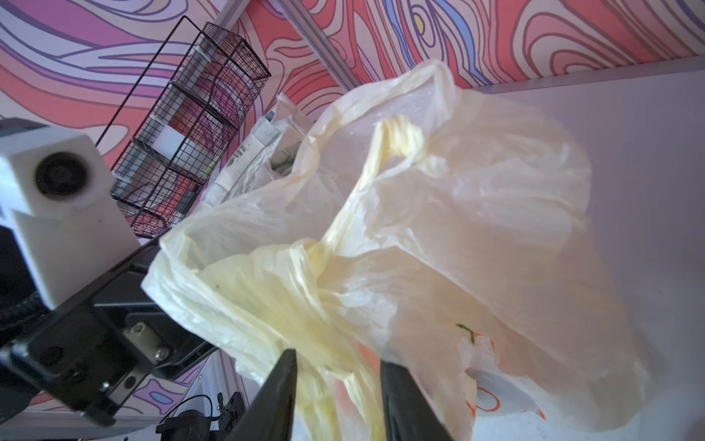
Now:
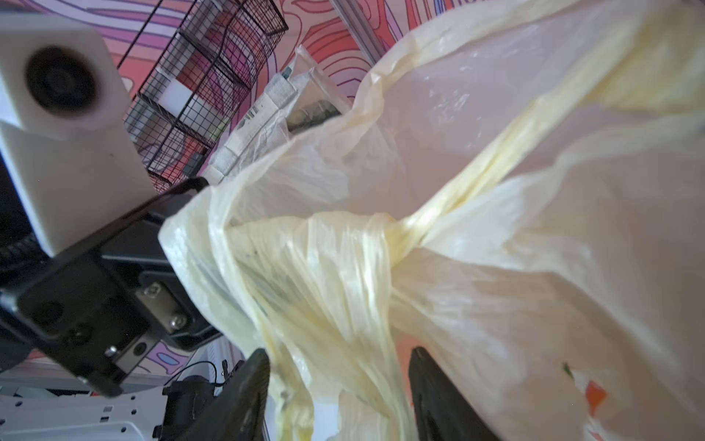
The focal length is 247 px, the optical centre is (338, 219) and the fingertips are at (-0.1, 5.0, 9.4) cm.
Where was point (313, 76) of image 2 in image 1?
[292, 123]
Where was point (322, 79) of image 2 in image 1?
[300, 123]
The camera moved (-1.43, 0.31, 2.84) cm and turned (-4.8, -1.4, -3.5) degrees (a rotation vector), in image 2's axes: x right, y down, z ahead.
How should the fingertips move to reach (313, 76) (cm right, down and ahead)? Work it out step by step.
In image 1: (292, 123)
Lens distortion: small, but non-square pixels can throw off triangulation
Depth by eye ≈ 24.9 cm
Right of the camera ≈ -2.5 cm
Down from the camera ≈ -13.5 cm
From the fingertips = (right, down, depth) - fingertips = (-2.5, -13.5, 24.9) - (-0.1, 5.0, 9.4) = (-2.4, -18.5, 15.5) cm
Is that point where the fingertips would close? no
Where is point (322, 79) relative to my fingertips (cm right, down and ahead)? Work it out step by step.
In image 1: (300, 123)
Lens distortion: small, but non-square pixels can throw off triangulation
Depth by eye ≈ 25.7 cm
Right of the camera ≈ -1.7 cm
Down from the camera ≈ -13.7 cm
From the fingertips = (right, down, depth) - fingertips = (-1.7, -13.7, 25.7) - (-0.1, 5.0, 9.4) = (-1.6, -18.7, 16.3) cm
Is that point where the fingertips would close? no
